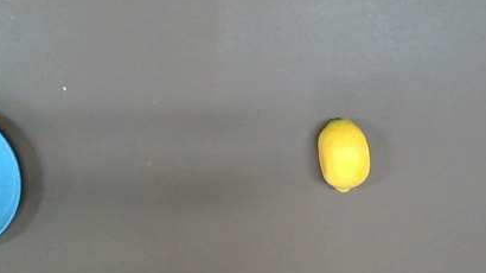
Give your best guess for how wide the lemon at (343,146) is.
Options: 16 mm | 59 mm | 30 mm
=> 59 mm
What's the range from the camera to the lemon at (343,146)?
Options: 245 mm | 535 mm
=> 535 mm
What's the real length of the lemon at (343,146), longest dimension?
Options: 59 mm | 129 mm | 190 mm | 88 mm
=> 88 mm
